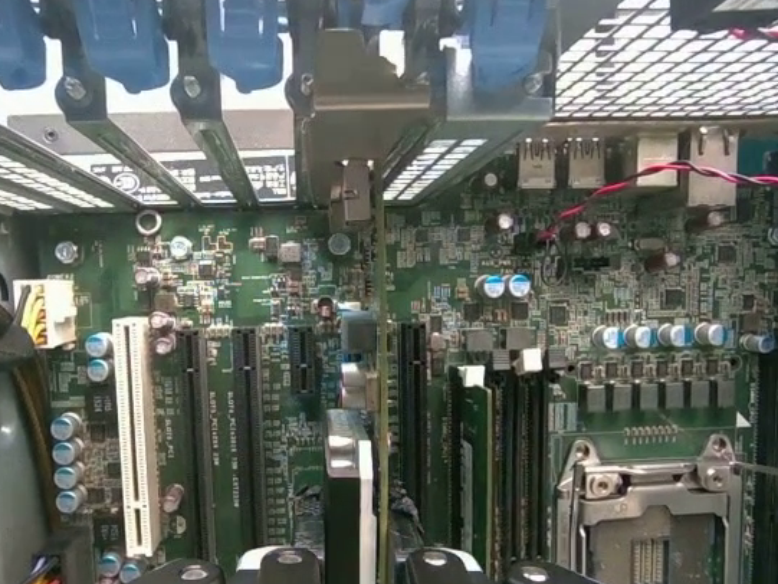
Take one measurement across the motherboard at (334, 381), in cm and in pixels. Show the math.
Physical span ≈ 27.5 cm
Edge pixels: (48, 359), (755, 414)
Span in pixels = √((755 − 48)² + (414 − 359)²) = 709 px
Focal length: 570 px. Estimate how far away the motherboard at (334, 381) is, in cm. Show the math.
Depth = focal length × physical span ÷ span in pixels = 570 × 27.5 ÷ 709 = 22.1 cm
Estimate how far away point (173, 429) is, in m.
0.213
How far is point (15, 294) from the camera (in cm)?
18.5
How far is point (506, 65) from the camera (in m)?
0.094
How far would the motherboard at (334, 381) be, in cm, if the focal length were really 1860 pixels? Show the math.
Depth = focal length × physical span ÷ span in pixels = 1860 × 27.5 ÷ 709 = 72.1 cm
